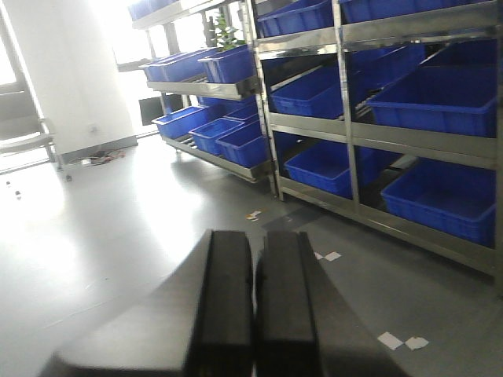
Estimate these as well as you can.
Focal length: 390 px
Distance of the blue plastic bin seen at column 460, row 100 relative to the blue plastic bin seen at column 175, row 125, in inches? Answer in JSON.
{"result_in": 103}

